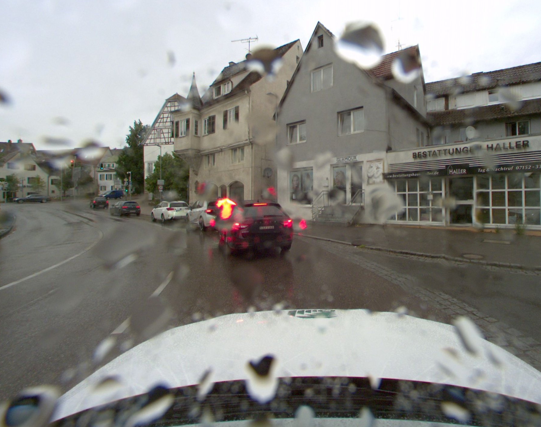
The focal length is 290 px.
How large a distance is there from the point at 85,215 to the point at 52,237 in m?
18.6

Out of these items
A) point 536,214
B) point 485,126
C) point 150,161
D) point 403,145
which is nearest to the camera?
point 536,214

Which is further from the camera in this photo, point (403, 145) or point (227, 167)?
point (227, 167)

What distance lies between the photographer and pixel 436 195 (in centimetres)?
1261

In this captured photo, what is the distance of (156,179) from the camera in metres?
40.0

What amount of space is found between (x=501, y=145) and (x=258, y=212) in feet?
33.5

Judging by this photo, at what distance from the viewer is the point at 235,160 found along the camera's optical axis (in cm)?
2347

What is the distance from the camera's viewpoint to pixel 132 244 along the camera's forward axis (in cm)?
1115

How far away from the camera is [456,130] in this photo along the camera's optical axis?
19.7 meters

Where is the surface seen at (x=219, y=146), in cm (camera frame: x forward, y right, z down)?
(2421, -393, -538)

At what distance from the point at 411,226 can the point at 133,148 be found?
73822 mm

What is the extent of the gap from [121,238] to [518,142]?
16.3 meters

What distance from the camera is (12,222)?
22631 millimetres

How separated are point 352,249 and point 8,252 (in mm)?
11092

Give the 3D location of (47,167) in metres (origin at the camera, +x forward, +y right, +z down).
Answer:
(73.58, -50.03, -10.63)

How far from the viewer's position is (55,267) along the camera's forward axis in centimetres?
797

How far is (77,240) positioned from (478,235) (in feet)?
53.1

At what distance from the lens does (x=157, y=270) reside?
7.01 metres

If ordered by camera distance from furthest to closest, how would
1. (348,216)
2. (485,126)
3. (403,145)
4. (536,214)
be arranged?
(485,126) → (403,145) → (348,216) → (536,214)

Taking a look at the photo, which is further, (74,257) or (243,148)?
(243,148)

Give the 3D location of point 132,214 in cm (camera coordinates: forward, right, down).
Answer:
(3002, -1292, -4)

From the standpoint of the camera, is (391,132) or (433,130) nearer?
(391,132)

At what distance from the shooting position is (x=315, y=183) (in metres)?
17.2
